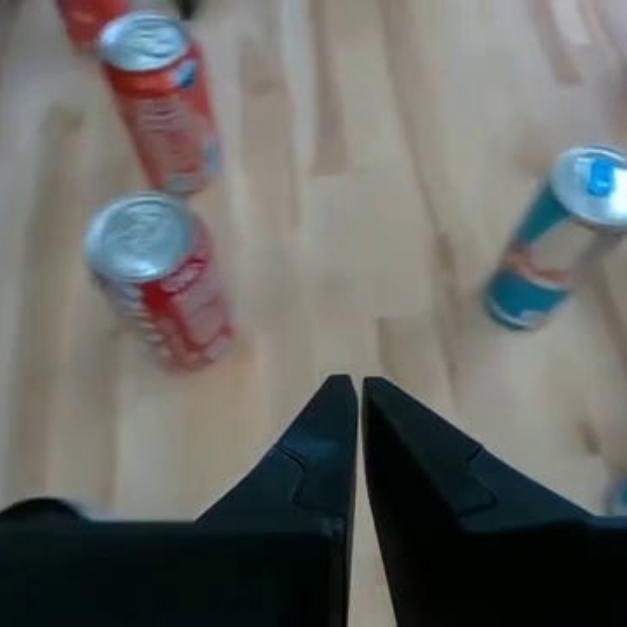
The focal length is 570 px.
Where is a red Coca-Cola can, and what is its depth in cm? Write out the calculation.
Pixel: (147, 249)
Edge pixels: (119, 310), (211, 249)
Apparent span = sqrt((211 - 119)**2 + (310 - 249)**2) = 110 px
Real span ~ 5.7 cm
Distance from the camera = focal length * real span / apparent span = 570 * 5.7 / 110 = 29.5 cm
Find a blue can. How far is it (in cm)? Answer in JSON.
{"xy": [591, 206], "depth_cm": 28.3}
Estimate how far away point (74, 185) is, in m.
0.45
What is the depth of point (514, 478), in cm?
6.7
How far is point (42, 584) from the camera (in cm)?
3.5
